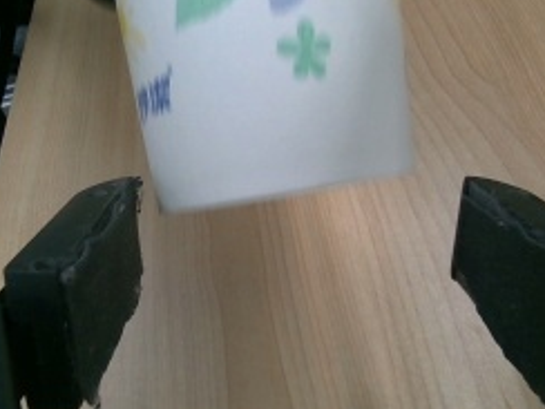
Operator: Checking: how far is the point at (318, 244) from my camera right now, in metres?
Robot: 0.200 metres.
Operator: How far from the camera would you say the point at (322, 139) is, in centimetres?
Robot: 8.0 centimetres.
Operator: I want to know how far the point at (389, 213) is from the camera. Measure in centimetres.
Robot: 20.3 centimetres.
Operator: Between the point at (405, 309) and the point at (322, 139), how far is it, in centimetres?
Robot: 11.9 centimetres.
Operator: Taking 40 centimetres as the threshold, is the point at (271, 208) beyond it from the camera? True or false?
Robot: False.
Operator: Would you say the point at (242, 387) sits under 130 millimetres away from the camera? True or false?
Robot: False.
